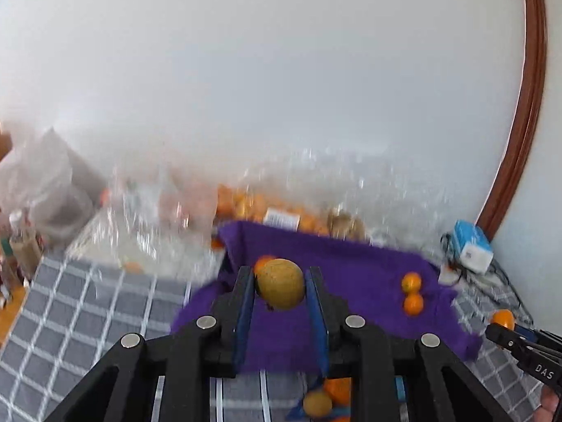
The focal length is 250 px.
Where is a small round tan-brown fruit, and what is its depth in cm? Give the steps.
Location: (279, 279)
Opposite edges: (276, 258), (284, 310)
Size in pixels = √((284 − 276)² + (310 − 258)²) = 53 px
Actual size ≈ 2.5 cm
Depth = focal length × actual size / size in pixels = 250 × 2.5 / 53 = 11.8 cm
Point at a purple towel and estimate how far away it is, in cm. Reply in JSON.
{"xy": [361, 273], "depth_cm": 37.2}
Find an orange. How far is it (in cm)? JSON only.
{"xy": [414, 303], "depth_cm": 29.8}
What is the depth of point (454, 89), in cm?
42.5
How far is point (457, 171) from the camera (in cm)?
52.1
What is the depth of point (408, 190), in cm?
45.6
